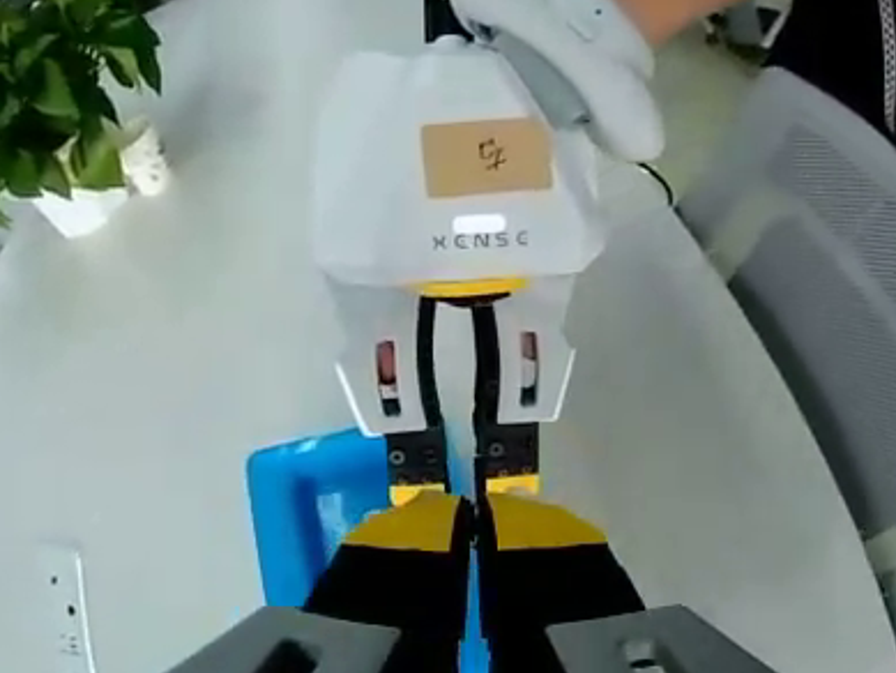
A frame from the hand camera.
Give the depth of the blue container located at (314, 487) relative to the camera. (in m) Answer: approximately 0.29 m
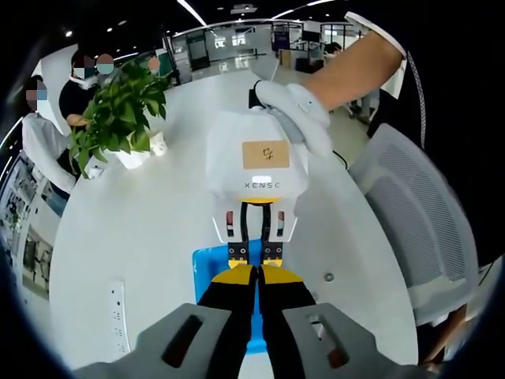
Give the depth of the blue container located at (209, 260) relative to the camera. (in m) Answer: approximately 0.26 m
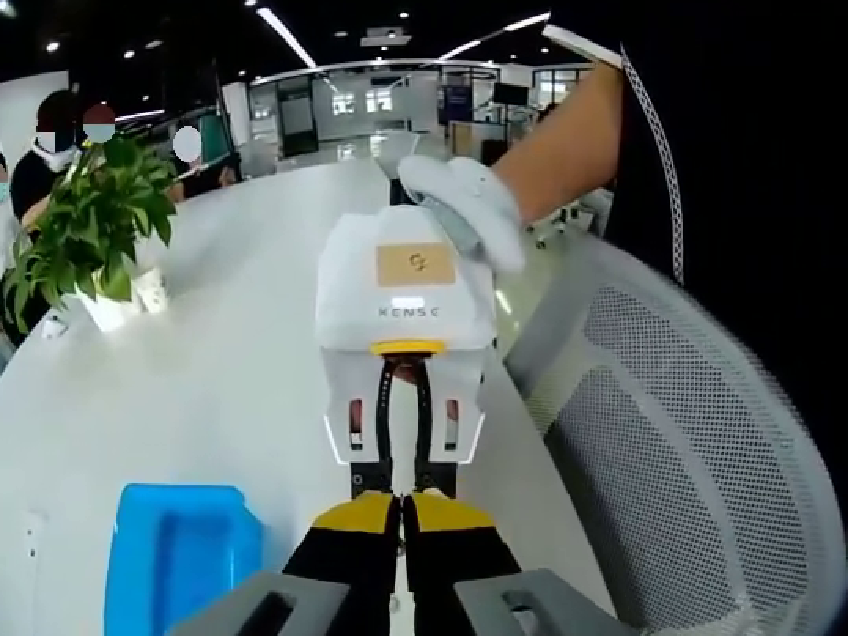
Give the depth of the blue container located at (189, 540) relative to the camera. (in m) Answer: approximately 0.20 m
